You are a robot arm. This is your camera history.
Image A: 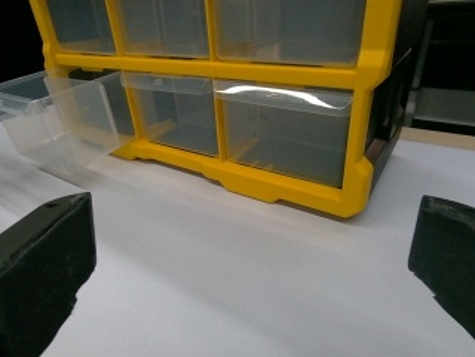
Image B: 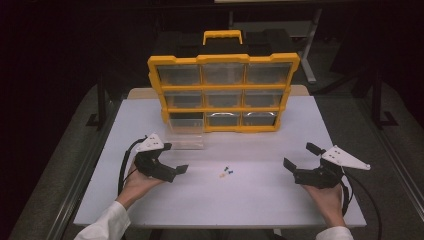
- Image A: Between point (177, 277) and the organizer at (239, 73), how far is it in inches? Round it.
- Best guess: 6 inches.
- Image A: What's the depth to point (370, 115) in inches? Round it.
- 9 inches or so.
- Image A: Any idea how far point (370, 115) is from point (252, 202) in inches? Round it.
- Close to 5 inches.
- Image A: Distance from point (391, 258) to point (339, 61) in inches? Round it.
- Approximately 6 inches.
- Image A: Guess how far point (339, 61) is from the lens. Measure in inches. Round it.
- 9 inches, roughly.
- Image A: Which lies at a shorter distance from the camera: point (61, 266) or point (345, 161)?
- Point (61, 266) sits closer.
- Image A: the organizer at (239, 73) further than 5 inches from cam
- Yes
